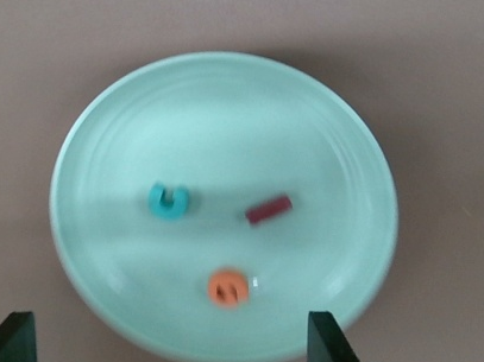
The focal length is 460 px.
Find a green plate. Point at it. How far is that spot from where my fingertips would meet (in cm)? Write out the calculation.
Where the fingertips would meet: pixel (173, 321), depth ≈ 16.4 cm
Green plate: pixel (293, 95), depth ≈ 24.8 cm
Forward = object depth - fingertip depth = 24.8 - 16.4 = 8.4 cm
Right of the fingertips ≈ 5.9 cm
Down from the fingertips ≈ -9.0 cm
Straight-line distance = sqrt(forward^2 + right^2 + down^2) = sqrt(8.4^2 + 5.9^2 + (-9.0)^2) = 13.7 cm
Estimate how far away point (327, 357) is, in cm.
12.4
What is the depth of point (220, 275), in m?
0.292
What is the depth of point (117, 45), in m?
0.264
